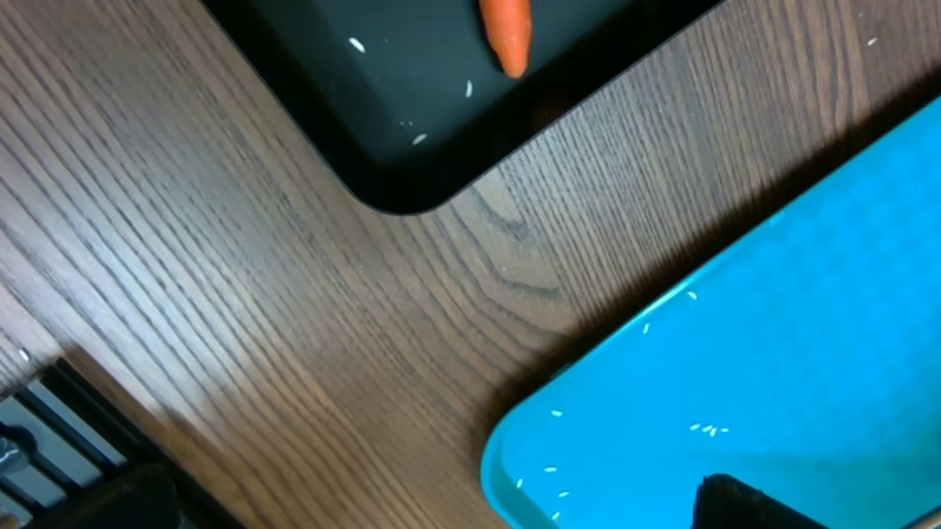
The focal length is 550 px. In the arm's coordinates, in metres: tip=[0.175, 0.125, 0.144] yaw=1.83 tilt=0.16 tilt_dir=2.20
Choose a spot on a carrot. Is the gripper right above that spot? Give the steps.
Carrot: at (499, 25)
Spot straight below the gripper: (383, 243)
Gap right in the picture ≈ 0.043 m
Gap up in the picture ≈ 0.084 m
Picture right, in the arm's axes = (cos(yaw), sin(yaw)) = (cos(1.83), sin(1.83)) = (-0.256, 0.967)
Picture up, in the arm's axes = (-sin(yaw), cos(yaw)) = (-0.967, -0.256)
Move = gap right × picture right + gap up × picture up = 0.043 × (-0.256, 0.967) + 0.084 × (-0.967, -0.256) = (-0.092, 0.020) m
New position = tip + move = (0.175, 0.125) + (-0.092, 0.020) = (0.083, 0.145) m
Distance to move = √((-0.092)² + 0.020²) = 0.094 m
Lined up (within 0.02 m)? 0.094 ≥ 0.02, so no
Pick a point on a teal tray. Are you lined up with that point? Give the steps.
Teal tray: at (801, 350)
Spot straight below the gripper: (383, 243)
Gap right in the picture ≈ 0.221 m
Gap up in the picture ≈ -0.066 m
Picture right, in the arm's axes = (cos(yaw), sin(yaw)) = (cos(1.83), sin(1.83)) = (-0.256, 0.967)
Picture up, in the arm's axes = (-sin(yaw), cos(yaw)) = (-0.967, -0.256)
Move = gap right × picture right + gap up × picture up = 0.221 × (-0.256, 0.967) + (-0.066) × (-0.967, -0.256) = (0.007, 0.231) m
New position = tip + move = (0.175, 0.125) + (0.007, 0.231) = (0.182, 0.356) m
Distance to move = √(0.007² + 0.231²) = 0.231 m
Lined up (within 0.02 m)? 0.231 ≥ 0.02, so no
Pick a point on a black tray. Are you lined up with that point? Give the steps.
Black tray: at (365, 99)
Spot straight below the gripper: (383, 243)
Gap right in the picture ≈ -0.005 m
Gap up in the picture ≈ 0.058 m
Picture right, in the arm's axes = (cos(yaw), sin(yaw)) = (cos(1.83), sin(1.83)) = (-0.256, 0.967)
Picture up, in the arm's axes = (-sin(yaw), cos(yaw)) = (-0.967, -0.256)
Move = gap right × picture right + gap up × picture up = -0.005 × (-0.256, 0.967) + 0.058 × (-0.967, -0.256) = (-0.055, -0.020) m
New position = tip + move = (0.175, 0.125) + (-0.055, -0.020) = (0.120, 0.105) m
Distance to move = √((-0.055)² + (-0.020)²) = 0.059 m
Lined up (within 0.02 m)? 0.059 ≥ 0.02, so no
